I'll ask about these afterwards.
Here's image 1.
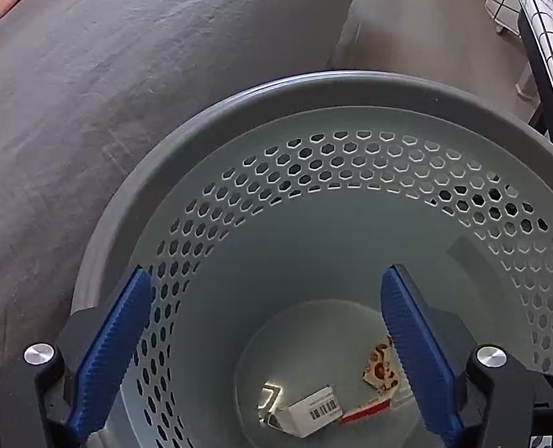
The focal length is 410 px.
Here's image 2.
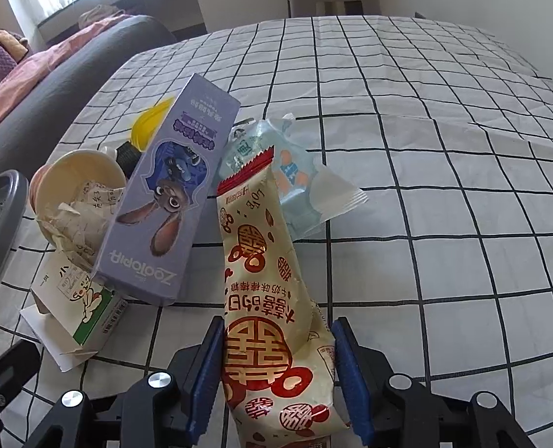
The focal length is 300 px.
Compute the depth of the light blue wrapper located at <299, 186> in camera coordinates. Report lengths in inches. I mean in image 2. 5.6
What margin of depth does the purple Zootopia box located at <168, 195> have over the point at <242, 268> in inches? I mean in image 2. 1.7
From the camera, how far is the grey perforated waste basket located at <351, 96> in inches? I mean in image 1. 8.8
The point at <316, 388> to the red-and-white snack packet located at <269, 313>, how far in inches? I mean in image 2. 1.2
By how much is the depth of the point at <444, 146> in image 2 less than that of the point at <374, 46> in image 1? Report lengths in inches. 33.6
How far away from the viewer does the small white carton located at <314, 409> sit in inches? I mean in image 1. 11.9
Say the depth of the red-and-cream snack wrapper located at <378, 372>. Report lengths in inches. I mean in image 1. 12.7
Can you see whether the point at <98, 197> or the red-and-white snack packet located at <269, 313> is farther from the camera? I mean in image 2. point at <98, 197>
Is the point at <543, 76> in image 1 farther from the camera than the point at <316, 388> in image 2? yes
